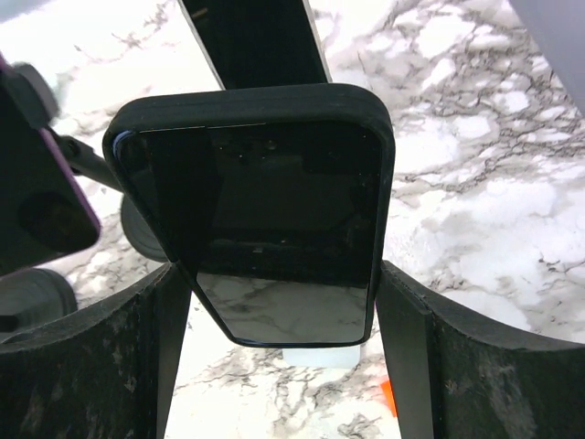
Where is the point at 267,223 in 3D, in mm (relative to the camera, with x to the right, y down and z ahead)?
(-9, 0, 114)

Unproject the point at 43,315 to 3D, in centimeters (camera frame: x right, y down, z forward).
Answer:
(-24.7, 9.1, 34.7)

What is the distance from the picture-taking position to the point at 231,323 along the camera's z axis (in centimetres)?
17.0

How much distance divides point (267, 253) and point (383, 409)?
23.0 cm

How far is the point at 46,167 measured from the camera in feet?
0.57

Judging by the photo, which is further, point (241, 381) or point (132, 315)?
point (241, 381)

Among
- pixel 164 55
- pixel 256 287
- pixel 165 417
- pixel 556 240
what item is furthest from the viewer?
pixel 164 55

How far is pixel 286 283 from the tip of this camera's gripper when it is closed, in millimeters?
11

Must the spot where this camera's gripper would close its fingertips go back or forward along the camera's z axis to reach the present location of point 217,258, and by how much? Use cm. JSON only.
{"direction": "back", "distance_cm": 2.0}

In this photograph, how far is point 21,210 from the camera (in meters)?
0.18

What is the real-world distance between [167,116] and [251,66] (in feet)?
0.58

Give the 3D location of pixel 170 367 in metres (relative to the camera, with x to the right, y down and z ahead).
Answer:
(-0.042, 0.049, 0.120)

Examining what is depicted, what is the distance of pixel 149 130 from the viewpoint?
3.42 inches

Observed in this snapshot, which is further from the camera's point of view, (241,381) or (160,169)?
(241,381)

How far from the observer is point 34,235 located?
0.19 meters

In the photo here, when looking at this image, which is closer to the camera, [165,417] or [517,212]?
[165,417]

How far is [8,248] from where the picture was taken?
0.19 meters

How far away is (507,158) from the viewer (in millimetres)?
314

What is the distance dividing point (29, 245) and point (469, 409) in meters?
0.22

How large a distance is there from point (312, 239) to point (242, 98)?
5.1cm

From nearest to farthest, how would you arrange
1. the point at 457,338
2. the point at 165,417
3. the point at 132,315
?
the point at 457,338
the point at 132,315
the point at 165,417

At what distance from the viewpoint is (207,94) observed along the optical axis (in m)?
0.09

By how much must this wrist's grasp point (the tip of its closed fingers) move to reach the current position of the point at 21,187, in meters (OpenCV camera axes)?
(-0.129, -0.036, 0.025)

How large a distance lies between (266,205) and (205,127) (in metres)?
0.03

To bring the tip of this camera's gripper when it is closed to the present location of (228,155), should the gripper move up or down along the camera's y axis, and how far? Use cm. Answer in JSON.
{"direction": "up", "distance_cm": 3.7}

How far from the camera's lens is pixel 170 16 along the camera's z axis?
0.42 m

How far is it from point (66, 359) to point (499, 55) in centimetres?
40.3
